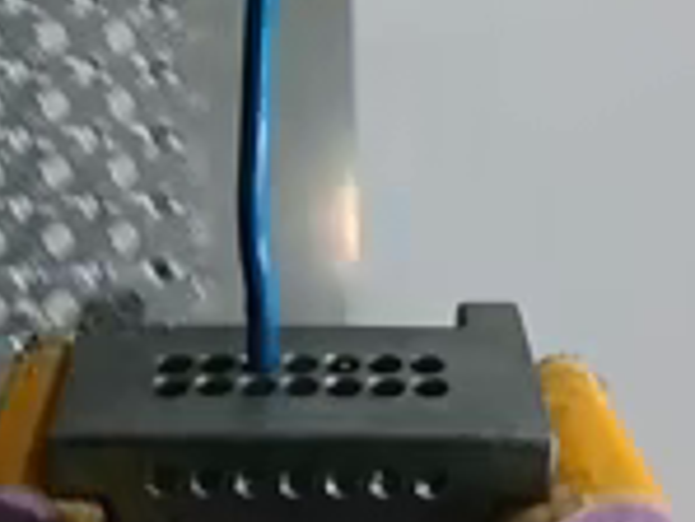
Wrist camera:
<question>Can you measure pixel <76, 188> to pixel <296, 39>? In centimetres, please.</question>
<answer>around 8.1 centimeters</answer>
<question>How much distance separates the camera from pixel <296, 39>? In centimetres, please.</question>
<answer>around 42.6 centimeters</answer>
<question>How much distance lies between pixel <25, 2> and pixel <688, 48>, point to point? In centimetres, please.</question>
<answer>around 21.7 centimeters</answer>
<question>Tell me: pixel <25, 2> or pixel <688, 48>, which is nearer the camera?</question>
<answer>pixel <25, 2></answer>
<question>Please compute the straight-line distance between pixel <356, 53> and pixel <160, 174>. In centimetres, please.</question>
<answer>around 7.4 centimeters</answer>
